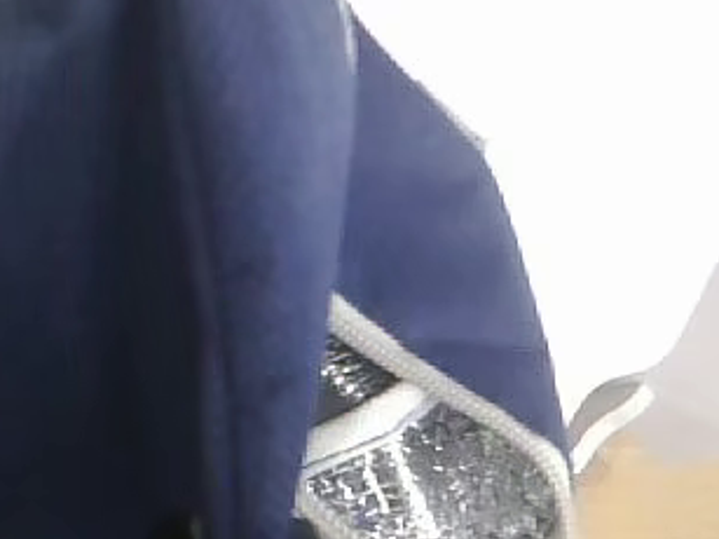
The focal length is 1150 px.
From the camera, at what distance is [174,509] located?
0.378 ft

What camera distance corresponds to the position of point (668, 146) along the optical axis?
0.522 meters

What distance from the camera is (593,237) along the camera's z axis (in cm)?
47.5

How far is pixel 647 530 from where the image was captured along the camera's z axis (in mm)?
1616

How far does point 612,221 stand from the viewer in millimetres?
485
